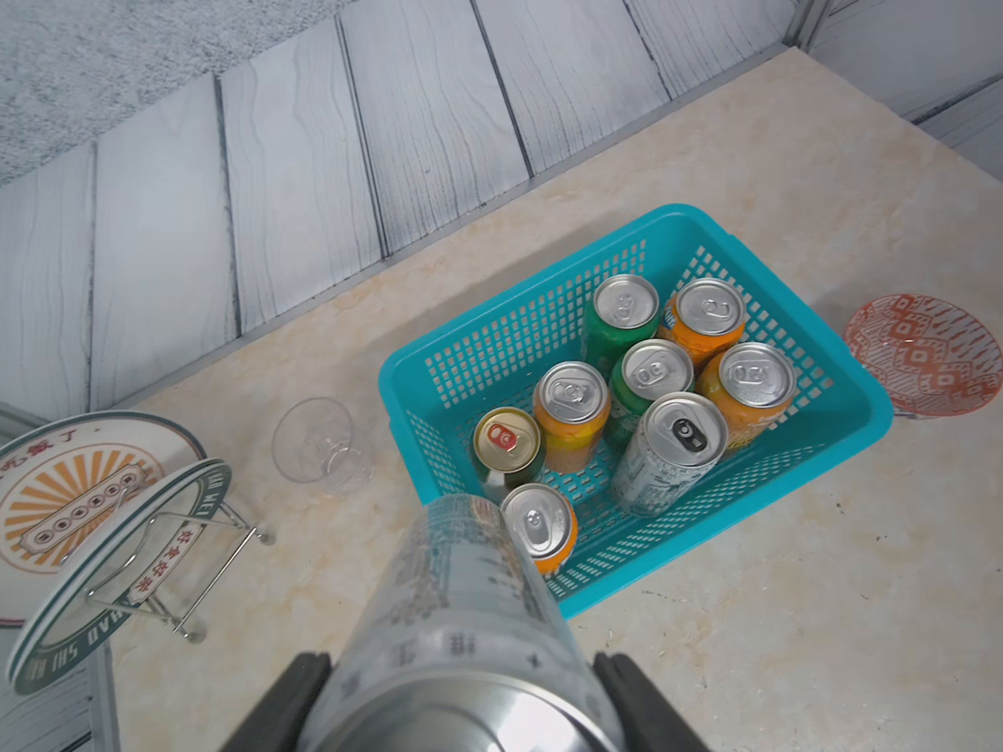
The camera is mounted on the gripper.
**Suppose a sheet of paper hides the photo's right half. Would most of the slim can located at (x=675, y=448) be hidden?**
yes

**To guard the slim can located at (x=675, y=448) against a sideways collision with the gold-topped can located at (x=509, y=451), on which side of the slim can located at (x=675, y=448) should a bumper go, left or right?**
left

**Turn the image a quarter turn counterclockwise. Which of the gold-topped can located at (x=509, y=451) or the orange can located at (x=706, y=315) would then be further right?**
the gold-topped can

**Put a dot at the midpoint of the gold-topped can located at (x=509, y=451) and the orange can located at (x=706, y=315): is the orange can located at (x=706, y=315) to the dot's left or right?**
right

